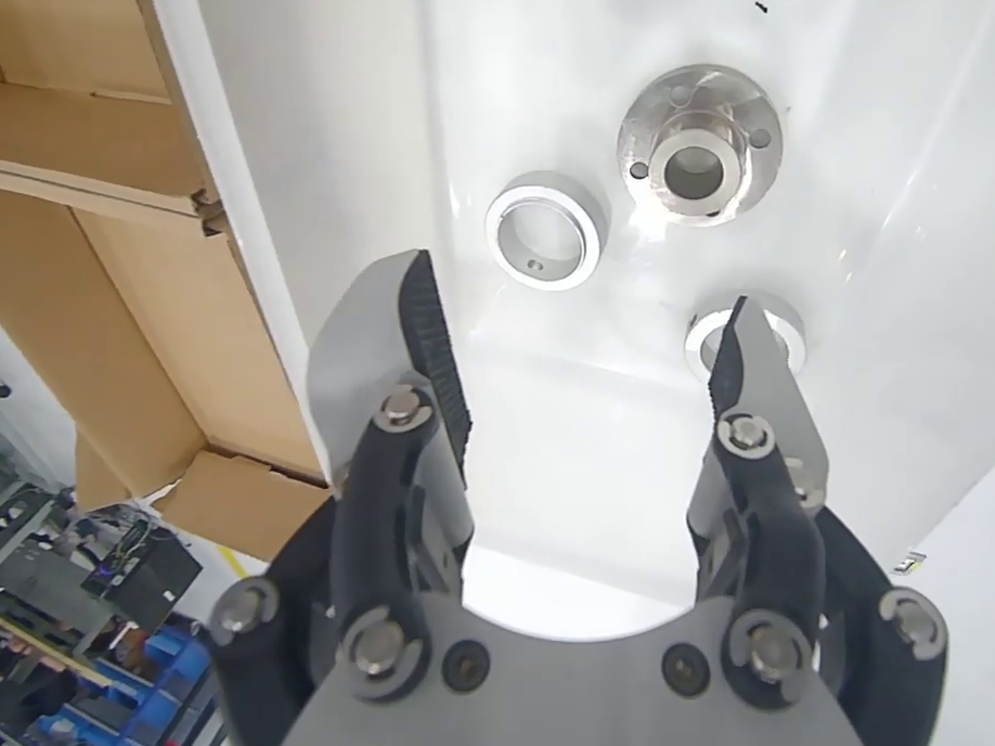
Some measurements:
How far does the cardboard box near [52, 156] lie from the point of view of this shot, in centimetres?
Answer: 19.3 cm
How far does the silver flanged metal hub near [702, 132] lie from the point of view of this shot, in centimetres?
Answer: 15.8 cm
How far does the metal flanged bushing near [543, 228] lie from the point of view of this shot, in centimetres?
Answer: 22.2 cm
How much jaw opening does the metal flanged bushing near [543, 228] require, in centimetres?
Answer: 5.0 cm
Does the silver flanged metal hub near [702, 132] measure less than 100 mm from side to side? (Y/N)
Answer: Y
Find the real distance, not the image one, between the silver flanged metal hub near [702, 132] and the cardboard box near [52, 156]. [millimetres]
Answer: 250 mm
